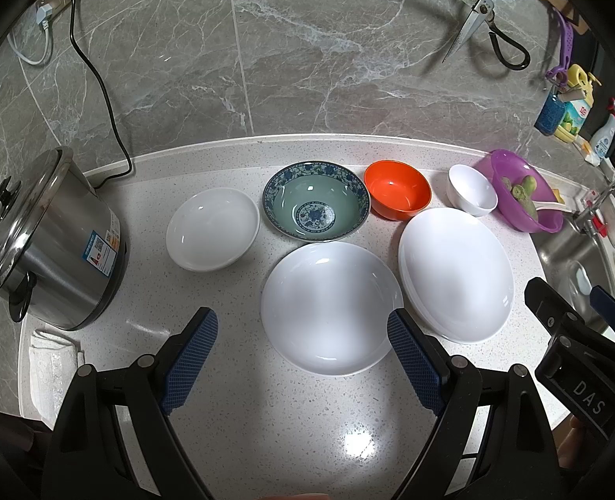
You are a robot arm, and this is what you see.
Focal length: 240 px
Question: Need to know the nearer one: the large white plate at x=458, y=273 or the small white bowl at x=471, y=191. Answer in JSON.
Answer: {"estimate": "large white plate"}

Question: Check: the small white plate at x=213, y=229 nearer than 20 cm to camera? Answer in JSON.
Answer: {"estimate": false}

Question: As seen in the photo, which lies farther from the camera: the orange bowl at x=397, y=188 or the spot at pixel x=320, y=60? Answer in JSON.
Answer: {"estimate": "orange bowl at x=397, y=188"}

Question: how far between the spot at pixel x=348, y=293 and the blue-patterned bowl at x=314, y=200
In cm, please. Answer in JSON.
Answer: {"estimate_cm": 15.8}

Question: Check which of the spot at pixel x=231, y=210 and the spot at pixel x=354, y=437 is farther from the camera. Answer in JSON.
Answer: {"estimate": "spot at pixel x=231, y=210"}

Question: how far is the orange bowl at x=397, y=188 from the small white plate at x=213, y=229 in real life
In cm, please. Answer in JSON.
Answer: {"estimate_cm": 31.3}

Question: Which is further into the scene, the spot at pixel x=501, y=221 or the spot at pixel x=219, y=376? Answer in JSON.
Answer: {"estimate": "spot at pixel x=501, y=221"}

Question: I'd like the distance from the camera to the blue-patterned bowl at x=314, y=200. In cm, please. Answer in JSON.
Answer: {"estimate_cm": 37.4}

